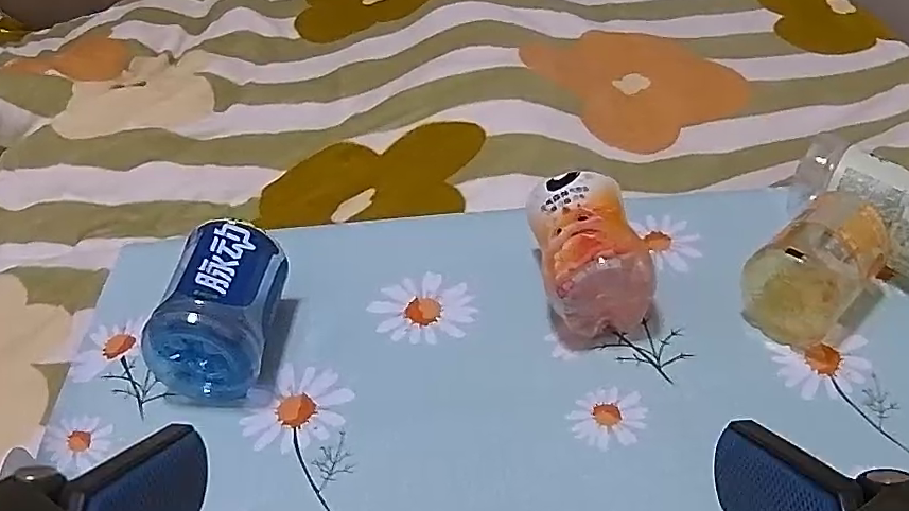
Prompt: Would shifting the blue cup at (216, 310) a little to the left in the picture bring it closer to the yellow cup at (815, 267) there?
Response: no

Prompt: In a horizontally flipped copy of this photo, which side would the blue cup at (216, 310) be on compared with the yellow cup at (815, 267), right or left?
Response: right

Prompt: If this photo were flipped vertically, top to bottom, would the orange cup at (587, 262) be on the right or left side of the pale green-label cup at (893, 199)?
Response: left

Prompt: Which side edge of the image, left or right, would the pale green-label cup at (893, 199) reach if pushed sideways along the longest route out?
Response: left

